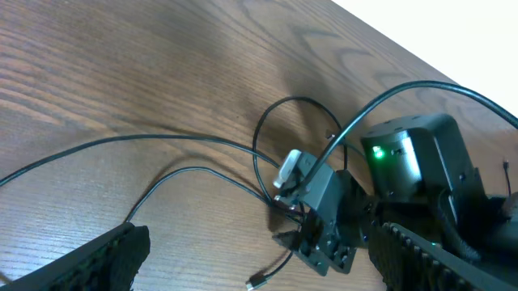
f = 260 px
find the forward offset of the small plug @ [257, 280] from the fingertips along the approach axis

Around 16.8 cm

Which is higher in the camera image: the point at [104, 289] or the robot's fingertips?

The robot's fingertips

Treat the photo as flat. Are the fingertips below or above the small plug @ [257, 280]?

Above

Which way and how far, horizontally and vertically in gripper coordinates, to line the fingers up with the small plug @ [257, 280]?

Left 0.4 cm; down 24.9 cm

